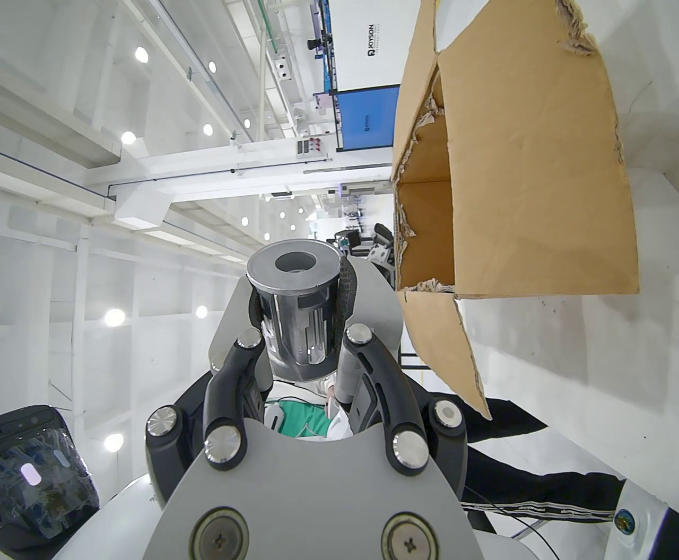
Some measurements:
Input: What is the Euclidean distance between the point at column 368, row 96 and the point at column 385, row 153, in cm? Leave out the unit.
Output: 146.9
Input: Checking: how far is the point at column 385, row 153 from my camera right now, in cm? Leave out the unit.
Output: 493.4
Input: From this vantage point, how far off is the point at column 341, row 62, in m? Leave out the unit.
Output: 2.997
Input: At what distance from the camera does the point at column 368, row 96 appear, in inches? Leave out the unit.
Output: 140.9
